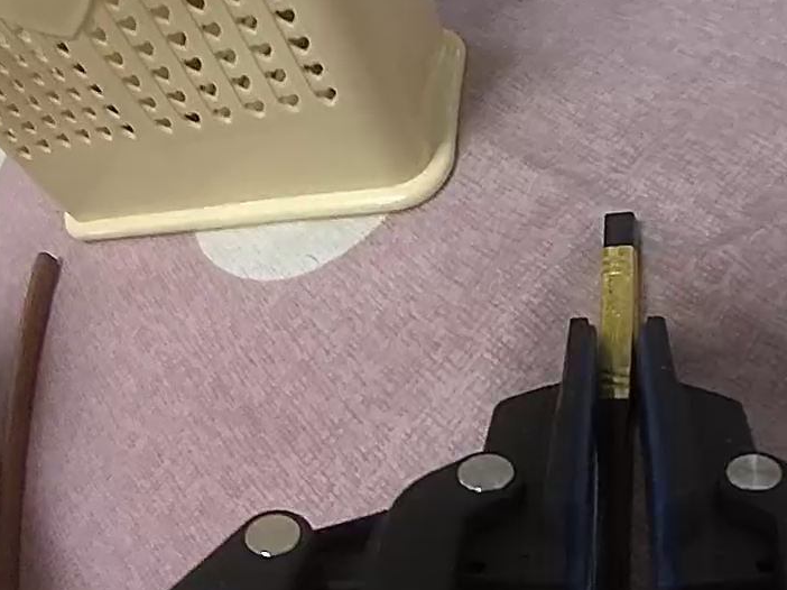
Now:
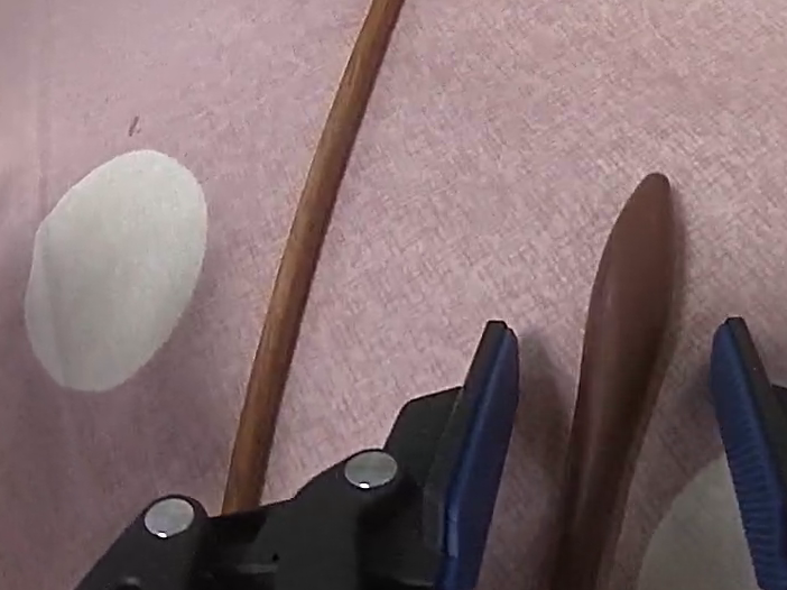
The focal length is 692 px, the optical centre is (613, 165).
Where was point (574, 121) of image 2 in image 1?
[167, 477]
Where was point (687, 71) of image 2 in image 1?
[263, 395]
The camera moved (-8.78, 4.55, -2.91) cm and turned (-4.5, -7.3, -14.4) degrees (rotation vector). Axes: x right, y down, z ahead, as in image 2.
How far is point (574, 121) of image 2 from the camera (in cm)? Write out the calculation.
Same point in image 1: (167, 477)
Lens distortion: too large to triangulate
Depth by eye ≈ 16.6 cm
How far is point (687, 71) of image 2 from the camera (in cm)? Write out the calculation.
Same point in image 1: (263, 395)
Lens distortion: too large to triangulate
Depth by eye ≈ 17.4 cm
